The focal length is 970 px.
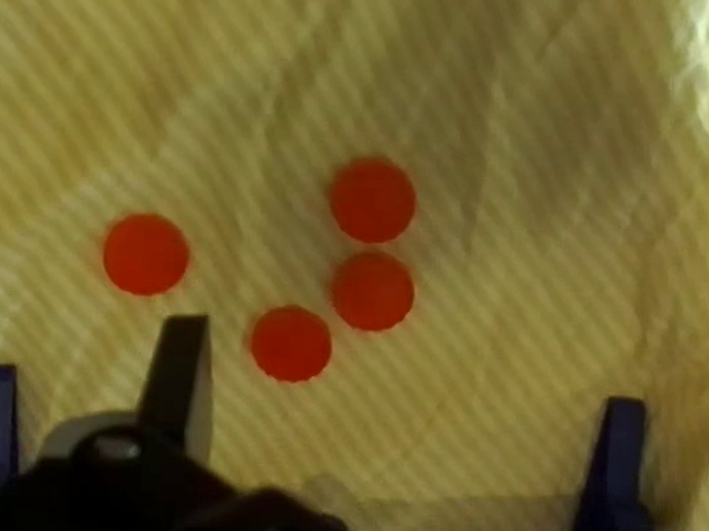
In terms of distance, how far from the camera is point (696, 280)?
1.164ft

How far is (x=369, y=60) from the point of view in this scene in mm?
345

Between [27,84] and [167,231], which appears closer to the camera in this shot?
[27,84]

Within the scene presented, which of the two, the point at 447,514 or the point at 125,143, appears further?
the point at 447,514

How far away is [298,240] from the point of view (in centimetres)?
37.4

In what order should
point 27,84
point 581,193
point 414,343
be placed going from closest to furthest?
1. point 27,84
2. point 581,193
3. point 414,343

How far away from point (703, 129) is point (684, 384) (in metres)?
0.118

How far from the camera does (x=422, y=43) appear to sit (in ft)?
1.119

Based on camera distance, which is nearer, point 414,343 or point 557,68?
point 557,68

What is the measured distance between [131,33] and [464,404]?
0.199 metres

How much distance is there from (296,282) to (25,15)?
14.0 cm

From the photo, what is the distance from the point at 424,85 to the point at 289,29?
0.174 ft

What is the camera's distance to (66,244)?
357 mm

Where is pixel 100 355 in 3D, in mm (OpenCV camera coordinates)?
(-101, 36, 381)

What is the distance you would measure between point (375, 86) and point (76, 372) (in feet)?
0.536

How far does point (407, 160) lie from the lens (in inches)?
14.26

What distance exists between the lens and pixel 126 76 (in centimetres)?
33.3

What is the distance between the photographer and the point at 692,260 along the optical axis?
35.1cm

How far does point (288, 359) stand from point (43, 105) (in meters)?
0.137

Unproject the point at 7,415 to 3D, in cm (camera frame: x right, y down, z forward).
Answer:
(-13.8, 5.9, 38.1)

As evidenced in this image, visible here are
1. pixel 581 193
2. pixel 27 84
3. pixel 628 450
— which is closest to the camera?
pixel 27 84

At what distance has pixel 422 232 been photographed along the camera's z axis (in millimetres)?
374

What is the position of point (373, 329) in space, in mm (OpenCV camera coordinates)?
(7, 25, 387)
